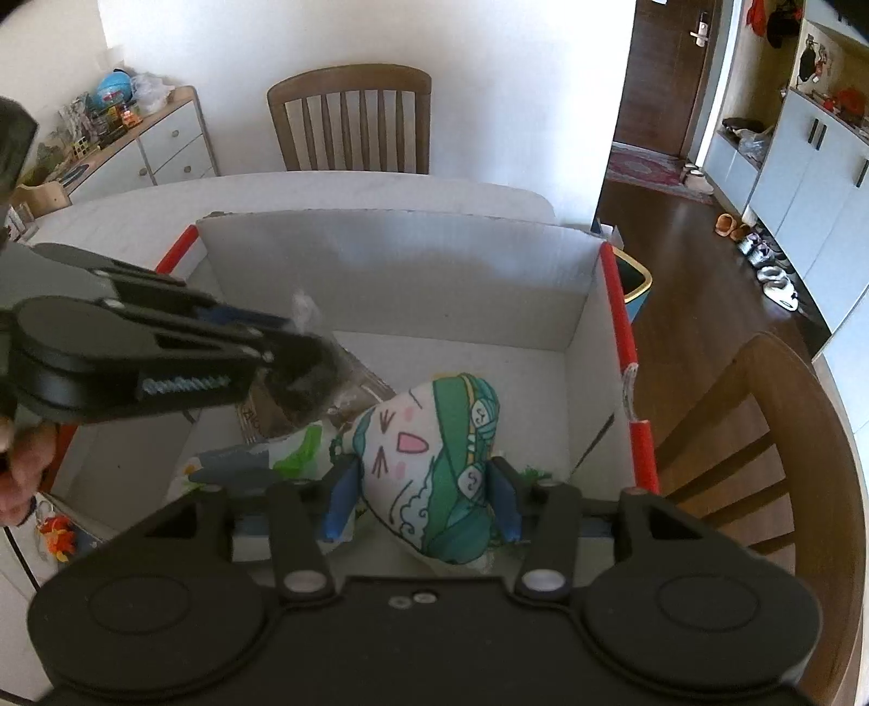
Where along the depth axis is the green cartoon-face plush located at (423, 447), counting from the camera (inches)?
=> 5
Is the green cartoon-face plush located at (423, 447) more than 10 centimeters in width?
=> No
